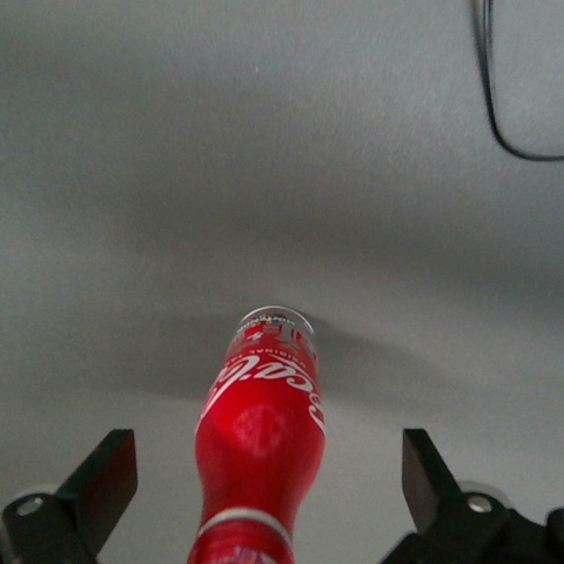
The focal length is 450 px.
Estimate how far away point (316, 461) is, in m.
0.158
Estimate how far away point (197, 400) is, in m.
0.291
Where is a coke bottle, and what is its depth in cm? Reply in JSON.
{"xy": [259, 434], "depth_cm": 14.5}
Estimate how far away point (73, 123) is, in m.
0.256
